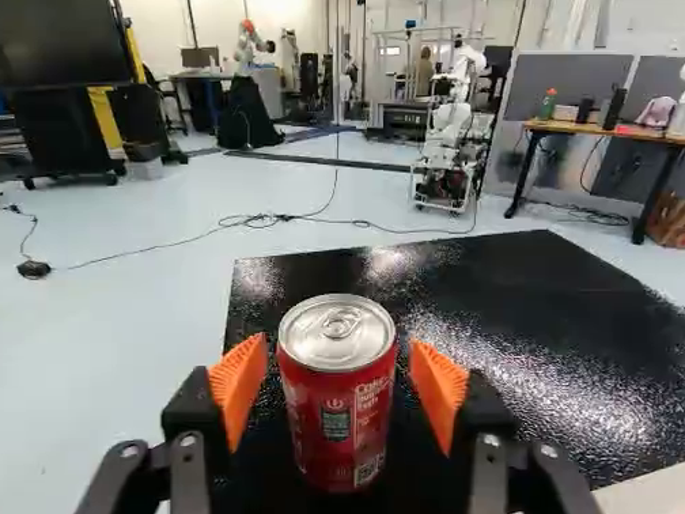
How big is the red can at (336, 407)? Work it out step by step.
Actual size: about 12.1 cm
Opposite edges: (336, 294), (336, 491)
Size in the image = 491 - 294 = 197 px
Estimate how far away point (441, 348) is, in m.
0.298
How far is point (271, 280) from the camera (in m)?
0.395
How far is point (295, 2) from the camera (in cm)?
647.8
